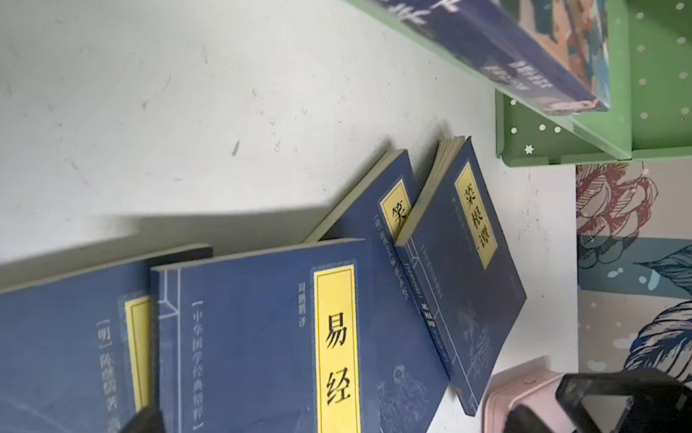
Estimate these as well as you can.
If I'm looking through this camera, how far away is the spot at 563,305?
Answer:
Maybe 68.2 cm.
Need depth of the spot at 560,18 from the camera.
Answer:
Somewhere near 15.1 cm.
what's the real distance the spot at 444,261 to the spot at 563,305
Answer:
41.8 cm or so.
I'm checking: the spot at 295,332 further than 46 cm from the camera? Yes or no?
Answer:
No
